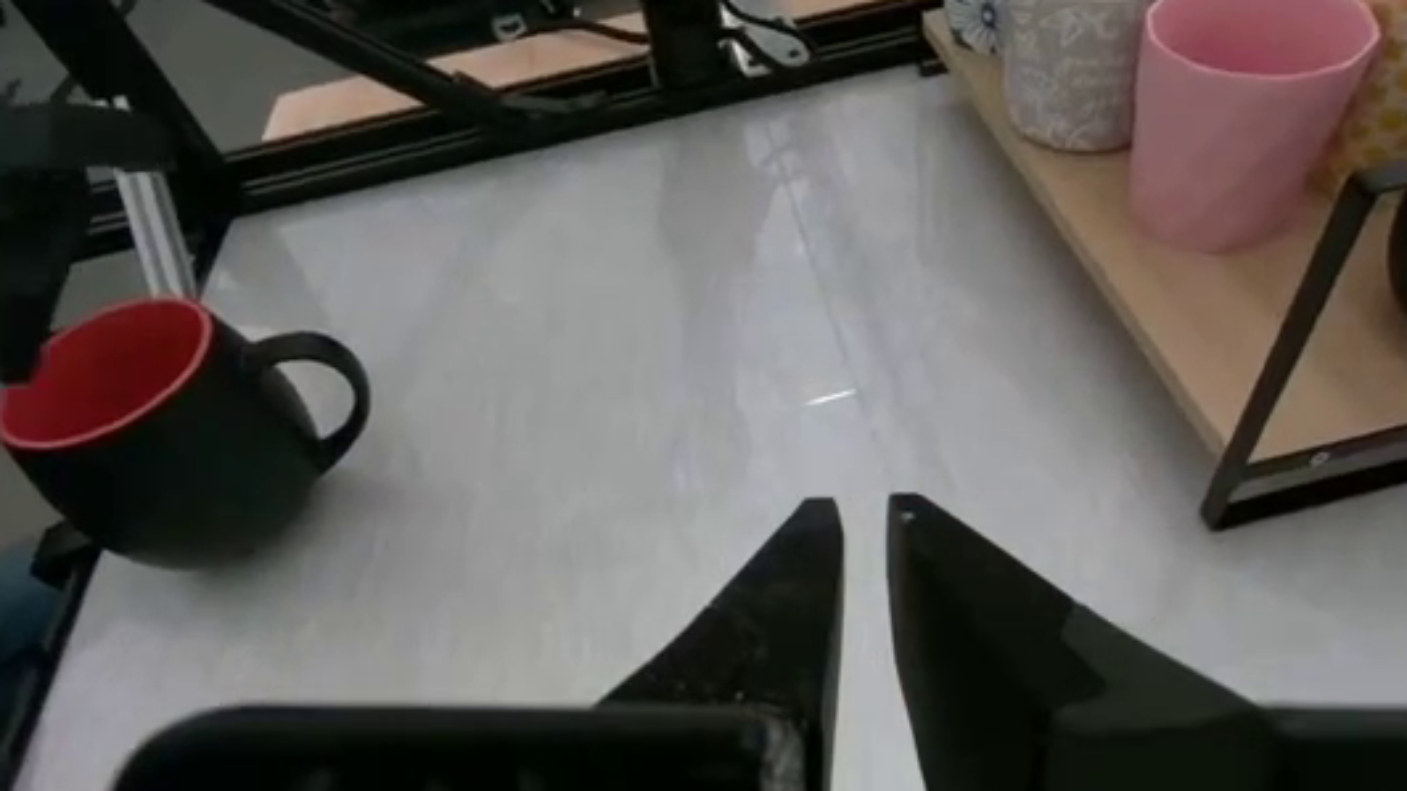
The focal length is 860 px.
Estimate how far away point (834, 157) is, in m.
0.56
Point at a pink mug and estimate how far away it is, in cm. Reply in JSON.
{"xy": [1260, 38], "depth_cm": 37.7}
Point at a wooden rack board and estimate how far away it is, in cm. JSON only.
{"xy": [1202, 302], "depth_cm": 38.1}
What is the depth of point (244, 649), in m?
0.38
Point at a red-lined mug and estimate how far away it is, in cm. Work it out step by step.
Pixel: (162, 440)
Endpoints: (83, 323), (296, 514)
Span in pixels = sqrt((296 - 83)**2 + (514 - 323)**2) = 286 px
Actual span ~ 12.2 cm
Distance = focal length * actual span / span in pixels = 860 * 12.2 / 286 = 36.7 cm
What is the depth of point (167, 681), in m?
0.37
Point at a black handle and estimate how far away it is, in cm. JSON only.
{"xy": [302, 347], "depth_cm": 37.8}
